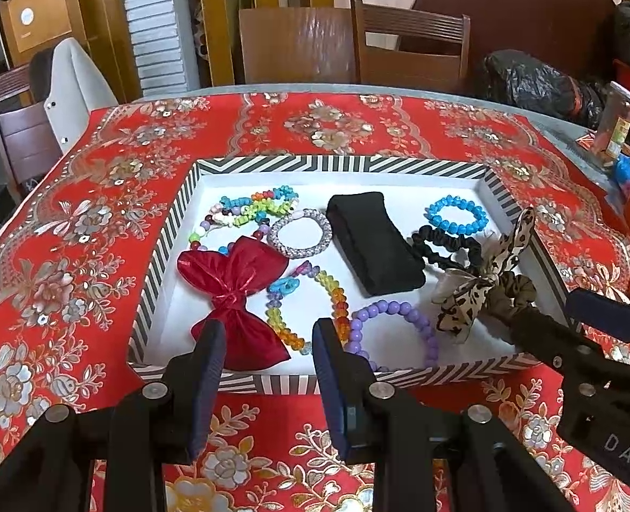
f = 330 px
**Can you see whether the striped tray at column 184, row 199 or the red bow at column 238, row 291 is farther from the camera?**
the striped tray

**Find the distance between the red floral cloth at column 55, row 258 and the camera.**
26.5 cm

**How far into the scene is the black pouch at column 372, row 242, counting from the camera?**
25.9 cm

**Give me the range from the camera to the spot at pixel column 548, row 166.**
43.5 cm

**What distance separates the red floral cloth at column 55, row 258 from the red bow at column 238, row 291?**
21.6 cm

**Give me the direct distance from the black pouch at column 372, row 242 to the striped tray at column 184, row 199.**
17.3 cm

